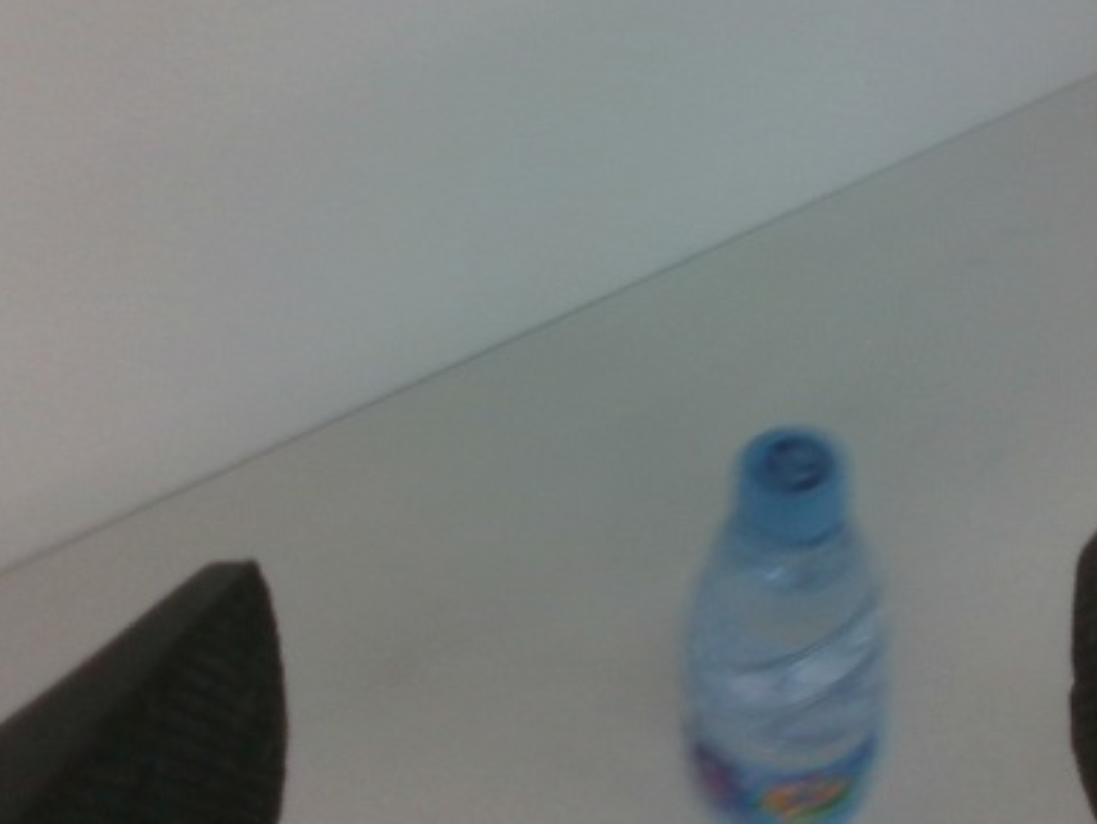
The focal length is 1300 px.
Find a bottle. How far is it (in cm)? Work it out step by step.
Location: (784, 626)
Edge pixels: (689, 626), (882, 626)
Size in pixels = 882 − 689 = 193 px
Physical size ≈ 5.8 cm
Distance from the camera = focal length × physical size / size in pixels = 1300 × 5.8 / 193 = 39.1 cm
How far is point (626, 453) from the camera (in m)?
0.589
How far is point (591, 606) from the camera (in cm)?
52.5
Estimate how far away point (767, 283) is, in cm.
67.3
